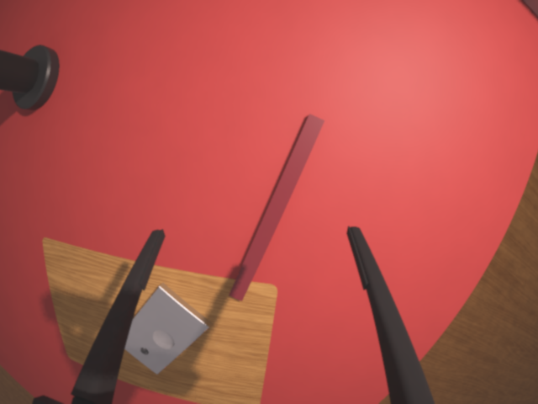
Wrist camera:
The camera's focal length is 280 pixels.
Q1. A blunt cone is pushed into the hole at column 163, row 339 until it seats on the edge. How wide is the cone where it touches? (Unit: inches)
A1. 1.2 inches

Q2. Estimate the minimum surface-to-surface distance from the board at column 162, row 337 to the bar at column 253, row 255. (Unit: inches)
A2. 1.9 inches

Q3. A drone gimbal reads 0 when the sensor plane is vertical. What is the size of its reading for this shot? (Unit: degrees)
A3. 80°

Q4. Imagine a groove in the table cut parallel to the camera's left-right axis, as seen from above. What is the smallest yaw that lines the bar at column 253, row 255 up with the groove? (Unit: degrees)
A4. 66°

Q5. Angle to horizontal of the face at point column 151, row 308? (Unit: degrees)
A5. 0°

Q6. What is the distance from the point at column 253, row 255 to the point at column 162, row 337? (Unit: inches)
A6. 6.7 inches

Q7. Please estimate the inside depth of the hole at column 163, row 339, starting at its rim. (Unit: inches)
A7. 0.4 inches

